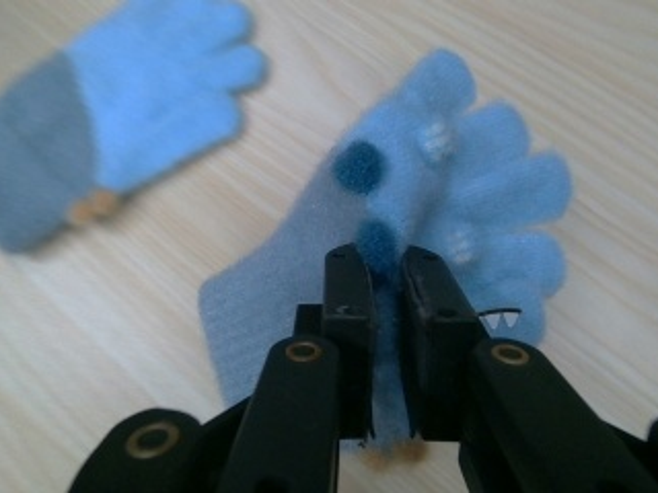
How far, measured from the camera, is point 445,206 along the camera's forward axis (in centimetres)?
11.6

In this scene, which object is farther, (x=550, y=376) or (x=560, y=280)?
(x=560, y=280)

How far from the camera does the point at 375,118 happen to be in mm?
108

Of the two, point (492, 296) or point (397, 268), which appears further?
point (492, 296)

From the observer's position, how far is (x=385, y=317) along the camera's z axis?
0.307ft

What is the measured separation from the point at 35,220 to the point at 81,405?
7.1 centimetres

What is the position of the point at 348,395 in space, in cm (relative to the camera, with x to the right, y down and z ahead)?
(0.3, 2.4, 7.3)

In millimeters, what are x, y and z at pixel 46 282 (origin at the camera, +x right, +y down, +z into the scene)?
(-112, 14, 177)

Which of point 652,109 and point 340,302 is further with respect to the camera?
point 652,109

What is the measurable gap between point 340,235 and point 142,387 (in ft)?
0.360

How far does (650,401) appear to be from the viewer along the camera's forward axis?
15.7cm

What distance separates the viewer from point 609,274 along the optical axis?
0.554ft

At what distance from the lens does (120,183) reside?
17.5 centimetres

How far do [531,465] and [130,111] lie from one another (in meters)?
0.186

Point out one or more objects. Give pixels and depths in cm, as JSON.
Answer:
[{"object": "glove", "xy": [414, 206], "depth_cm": 10.0}]

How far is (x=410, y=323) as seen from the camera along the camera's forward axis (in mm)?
82

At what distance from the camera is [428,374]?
72mm

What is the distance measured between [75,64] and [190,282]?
0.105 metres
